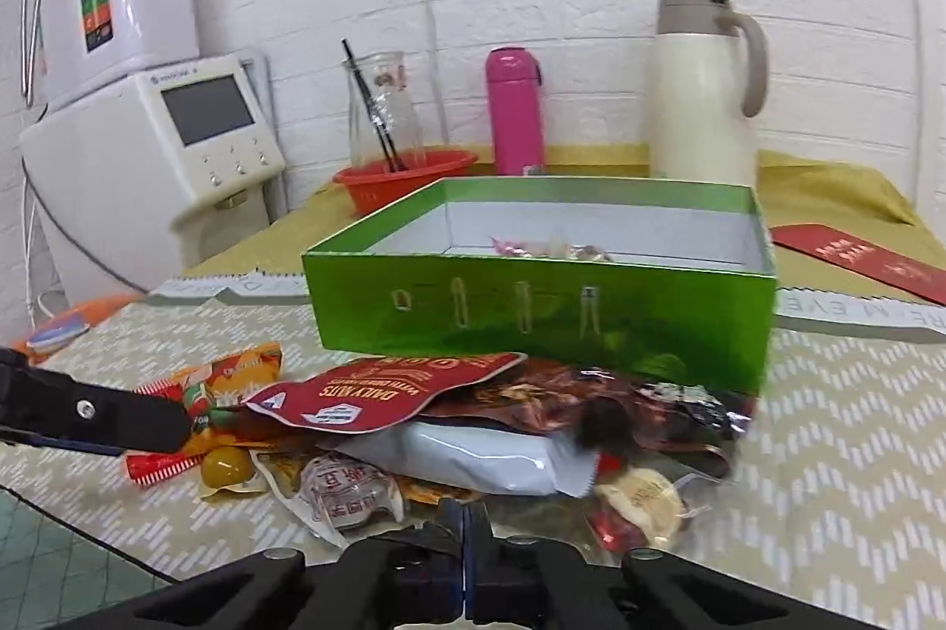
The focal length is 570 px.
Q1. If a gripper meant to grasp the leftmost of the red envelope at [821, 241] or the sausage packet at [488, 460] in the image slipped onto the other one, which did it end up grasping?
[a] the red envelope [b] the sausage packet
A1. a

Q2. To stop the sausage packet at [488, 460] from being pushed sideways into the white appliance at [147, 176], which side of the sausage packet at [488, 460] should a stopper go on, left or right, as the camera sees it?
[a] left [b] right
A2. a

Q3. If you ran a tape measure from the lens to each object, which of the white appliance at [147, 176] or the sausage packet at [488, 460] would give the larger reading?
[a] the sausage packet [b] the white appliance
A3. b

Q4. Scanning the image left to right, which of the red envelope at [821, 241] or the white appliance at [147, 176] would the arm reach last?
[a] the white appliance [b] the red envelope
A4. b

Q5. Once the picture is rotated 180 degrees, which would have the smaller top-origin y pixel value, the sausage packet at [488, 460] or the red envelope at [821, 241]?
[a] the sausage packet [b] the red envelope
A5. a

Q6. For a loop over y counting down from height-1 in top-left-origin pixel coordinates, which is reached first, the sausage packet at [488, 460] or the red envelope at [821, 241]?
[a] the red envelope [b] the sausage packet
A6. b

